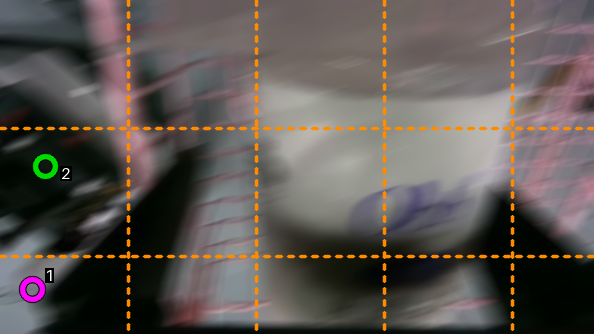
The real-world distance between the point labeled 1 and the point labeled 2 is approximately 299mm.
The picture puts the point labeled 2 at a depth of 641mm.
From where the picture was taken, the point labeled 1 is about 699mm away.
